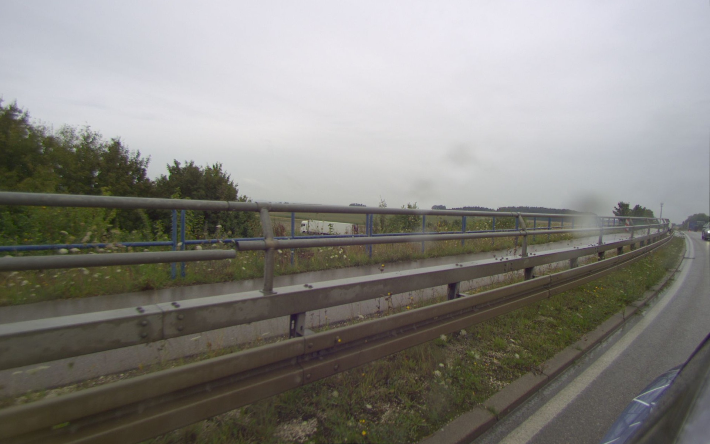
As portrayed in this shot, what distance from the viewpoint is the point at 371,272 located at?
6.86 metres

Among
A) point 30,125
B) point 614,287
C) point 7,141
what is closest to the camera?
point 614,287

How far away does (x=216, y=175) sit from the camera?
25.2 meters

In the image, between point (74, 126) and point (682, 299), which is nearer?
point (682, 299)

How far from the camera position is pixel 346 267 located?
24.6ft

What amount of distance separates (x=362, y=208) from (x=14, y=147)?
70.0 ft

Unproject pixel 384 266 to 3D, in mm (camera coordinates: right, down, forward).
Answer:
(756, 1038, 8043)

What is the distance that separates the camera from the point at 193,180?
23.4m

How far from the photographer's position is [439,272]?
281 inches

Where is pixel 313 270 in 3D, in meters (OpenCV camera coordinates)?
(-0.70, 0.97, 7.02)

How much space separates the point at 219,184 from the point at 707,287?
23719 millimetres

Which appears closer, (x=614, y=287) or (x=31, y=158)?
(x=614, y=287)

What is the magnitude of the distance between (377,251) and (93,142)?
67.8ft

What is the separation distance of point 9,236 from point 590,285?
45.1ft

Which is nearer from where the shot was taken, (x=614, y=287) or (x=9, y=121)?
(x=614, y=287)

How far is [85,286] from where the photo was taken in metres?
4.90

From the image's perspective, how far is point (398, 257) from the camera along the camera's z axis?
8.58m

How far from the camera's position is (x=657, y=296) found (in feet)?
23.2

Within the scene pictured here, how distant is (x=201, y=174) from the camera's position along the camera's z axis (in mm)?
23817

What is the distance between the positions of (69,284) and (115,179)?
2049cm

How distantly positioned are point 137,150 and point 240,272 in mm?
20387

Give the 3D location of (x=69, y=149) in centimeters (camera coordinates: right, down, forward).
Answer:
(-1580, -368, 2064)

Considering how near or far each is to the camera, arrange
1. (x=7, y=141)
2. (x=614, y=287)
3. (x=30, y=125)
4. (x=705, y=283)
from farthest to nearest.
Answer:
(x=30, y=125) > (x=7, y=141) > (x=705, y=283) > (x=614, y=287)
